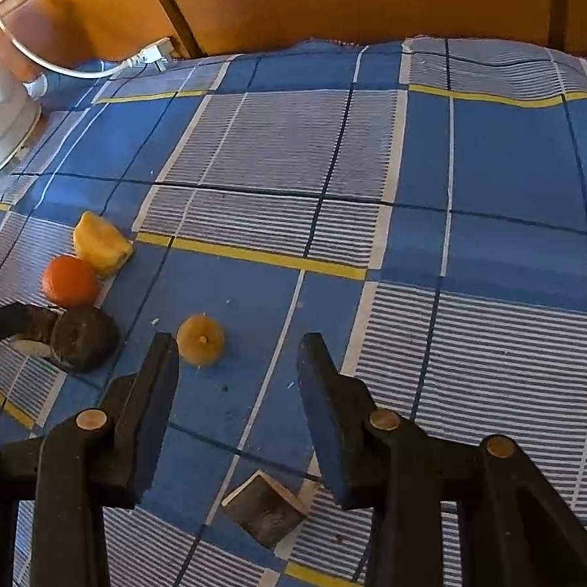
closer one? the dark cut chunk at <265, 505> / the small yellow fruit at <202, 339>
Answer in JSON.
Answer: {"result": "dark cut chunk"}
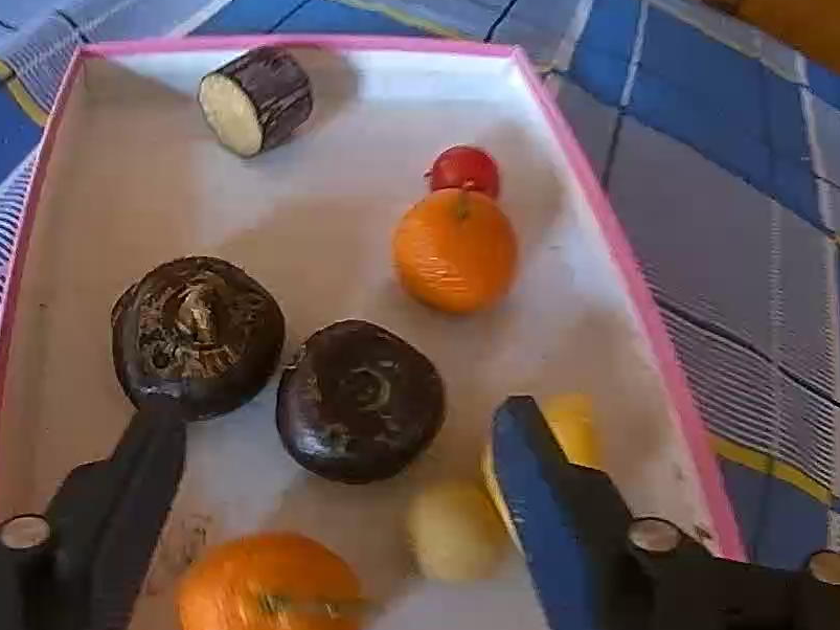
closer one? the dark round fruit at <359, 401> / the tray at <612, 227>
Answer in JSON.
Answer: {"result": "dark round fruit"}
